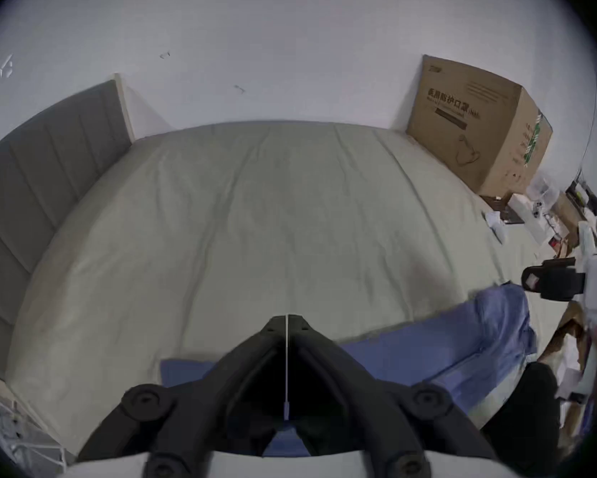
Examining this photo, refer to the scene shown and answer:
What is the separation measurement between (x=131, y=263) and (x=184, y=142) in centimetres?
57.3

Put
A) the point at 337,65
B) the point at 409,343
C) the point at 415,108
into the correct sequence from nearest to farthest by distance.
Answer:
the point at 409,343
the point at 337,65
the point at 415,108

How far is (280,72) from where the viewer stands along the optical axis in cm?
69.8

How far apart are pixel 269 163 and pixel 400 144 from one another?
2.130ft

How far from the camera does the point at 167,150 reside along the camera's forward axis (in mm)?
604

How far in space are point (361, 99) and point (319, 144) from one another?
0.474 m

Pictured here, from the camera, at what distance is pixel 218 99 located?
0.736 meters

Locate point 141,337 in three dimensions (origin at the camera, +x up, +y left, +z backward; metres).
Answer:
(-0.144, 0.220, -0.209)

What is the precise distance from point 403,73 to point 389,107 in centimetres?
21.6

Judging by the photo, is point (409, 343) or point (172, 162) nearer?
point (409, 343)

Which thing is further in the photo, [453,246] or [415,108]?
[415,108]

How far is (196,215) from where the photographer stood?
380mm

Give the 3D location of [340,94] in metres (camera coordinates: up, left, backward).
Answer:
(0.691, -0.212, -0.809)

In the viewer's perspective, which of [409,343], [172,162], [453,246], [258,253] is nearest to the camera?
[409,343]

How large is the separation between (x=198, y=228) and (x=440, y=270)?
48.0 centimetres

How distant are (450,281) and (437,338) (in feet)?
0.423

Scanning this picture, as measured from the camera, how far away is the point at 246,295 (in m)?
0.280

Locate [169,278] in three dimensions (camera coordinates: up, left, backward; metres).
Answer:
(-0.064, 0.205, -0.280)

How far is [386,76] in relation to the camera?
745 millimetres

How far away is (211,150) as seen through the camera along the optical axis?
589 millimetres

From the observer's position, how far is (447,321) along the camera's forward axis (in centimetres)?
26.9

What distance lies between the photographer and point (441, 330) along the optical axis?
258 mm

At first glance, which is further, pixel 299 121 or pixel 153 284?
pixel 299 121
